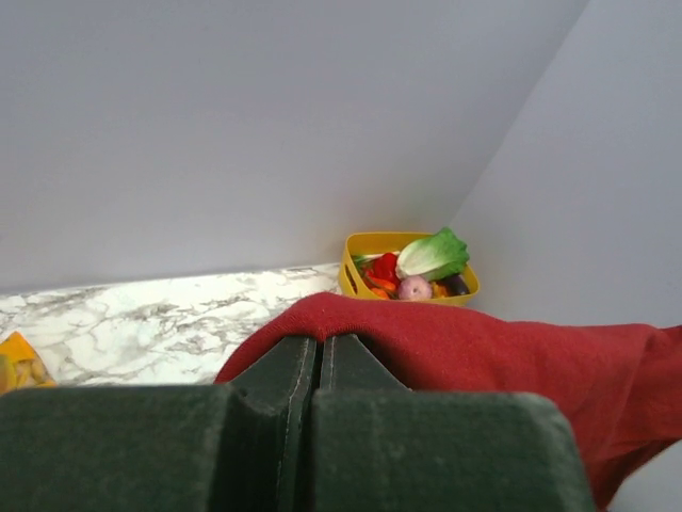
Measured in 3D, the distance from the bin at x=352, y=280 to the point at x=145, y=257 is 432 mm.
Depth comparison of the bin at x=352, y=280 and the point at x=307, y=388: the farther is the bin at x=352, y=280.
From the viewpoint of this photo, the point at x=341, y=250 is 1042 mm away.
The depth of the point at x=636, y=260 is 766 mm.
In the real scene, the point at x=636, y=260 and the point at x=160, y=377 are separated by 884 mm, point to point.
The camera sees the point at x=160, y=377 at a depth of 714 mm.
